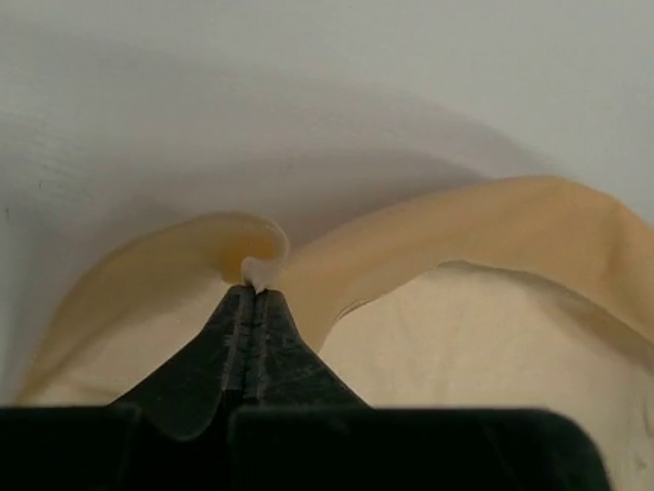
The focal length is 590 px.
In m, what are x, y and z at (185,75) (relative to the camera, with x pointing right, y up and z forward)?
(-0.065, 0.078, 0.266)

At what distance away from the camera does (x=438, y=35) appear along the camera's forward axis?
33.6 centimetres

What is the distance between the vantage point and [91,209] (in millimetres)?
252

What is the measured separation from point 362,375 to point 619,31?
0.963ft

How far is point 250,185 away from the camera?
0.947ft

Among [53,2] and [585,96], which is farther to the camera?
[585,96]

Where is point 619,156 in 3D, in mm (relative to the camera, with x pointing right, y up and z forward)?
(205, 62, 429)

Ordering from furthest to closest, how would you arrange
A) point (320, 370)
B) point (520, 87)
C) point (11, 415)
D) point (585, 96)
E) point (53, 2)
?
point (585, 96) → point (520, 87) → point (53, 2) → point (320, 370) → point (11, 415)

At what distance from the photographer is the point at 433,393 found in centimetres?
36.6

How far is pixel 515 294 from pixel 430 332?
0.070 m

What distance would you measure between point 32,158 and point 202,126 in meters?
0.076

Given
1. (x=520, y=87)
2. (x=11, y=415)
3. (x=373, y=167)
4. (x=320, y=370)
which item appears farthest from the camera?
(x=520, y=87)

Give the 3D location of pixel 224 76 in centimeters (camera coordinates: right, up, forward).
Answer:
(-4.8, 8.0, 27.6)

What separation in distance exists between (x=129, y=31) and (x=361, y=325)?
0.189 metres

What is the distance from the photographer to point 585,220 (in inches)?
14.56

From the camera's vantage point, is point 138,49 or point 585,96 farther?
point 585,96

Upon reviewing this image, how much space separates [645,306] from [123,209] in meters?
0.333

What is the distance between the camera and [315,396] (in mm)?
81

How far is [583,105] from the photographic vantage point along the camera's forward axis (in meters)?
0.404

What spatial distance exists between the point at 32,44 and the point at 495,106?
0.850 ft

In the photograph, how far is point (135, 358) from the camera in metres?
0.270

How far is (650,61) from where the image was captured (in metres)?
0.435

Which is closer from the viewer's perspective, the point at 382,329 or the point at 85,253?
the point at 85,253
